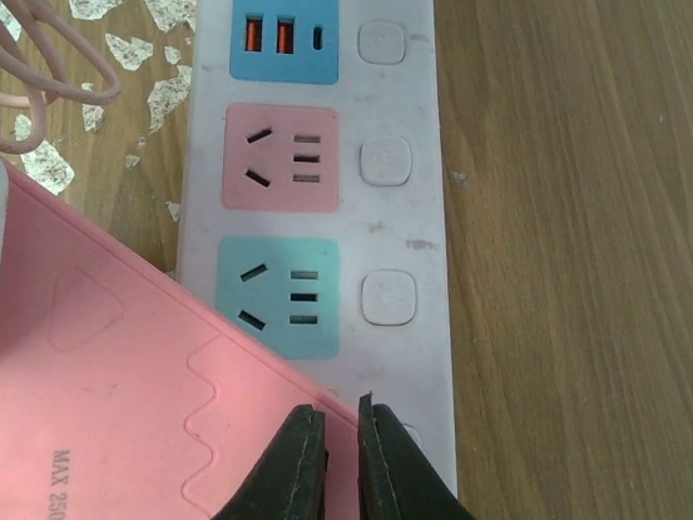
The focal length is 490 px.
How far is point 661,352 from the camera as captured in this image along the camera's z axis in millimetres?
178

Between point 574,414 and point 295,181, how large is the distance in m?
0.123

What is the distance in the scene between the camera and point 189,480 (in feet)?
0.303

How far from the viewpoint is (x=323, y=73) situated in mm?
153

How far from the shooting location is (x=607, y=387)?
172mm

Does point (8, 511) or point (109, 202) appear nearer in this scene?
point (8, 511)

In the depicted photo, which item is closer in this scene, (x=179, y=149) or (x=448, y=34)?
(x=179, y=149)

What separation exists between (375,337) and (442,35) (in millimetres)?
132

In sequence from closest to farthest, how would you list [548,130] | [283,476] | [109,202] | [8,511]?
[283,476] → [8,511] → [109,202] → [548,130]

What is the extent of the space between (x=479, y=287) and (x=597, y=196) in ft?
0.203

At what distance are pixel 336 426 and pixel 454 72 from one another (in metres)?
0.152

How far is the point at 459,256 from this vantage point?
17.7 cm

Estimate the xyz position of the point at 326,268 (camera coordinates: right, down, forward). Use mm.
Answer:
(-6, 3, 139)

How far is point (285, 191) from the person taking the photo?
143 millimetres

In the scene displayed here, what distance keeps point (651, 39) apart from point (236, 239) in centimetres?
19.8

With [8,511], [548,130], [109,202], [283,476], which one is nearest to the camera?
[283,476]

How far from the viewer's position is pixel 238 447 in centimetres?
9.5

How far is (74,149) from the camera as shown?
0.556 feet

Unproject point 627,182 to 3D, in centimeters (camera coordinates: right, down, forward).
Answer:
(11.0, -3.0, 19.3)

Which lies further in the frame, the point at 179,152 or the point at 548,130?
the point at 548,130

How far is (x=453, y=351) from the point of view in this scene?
0.169 meters

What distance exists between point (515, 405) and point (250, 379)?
0.106 meters

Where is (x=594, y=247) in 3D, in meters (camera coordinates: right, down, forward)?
(0.093, -0.005, 0.184)
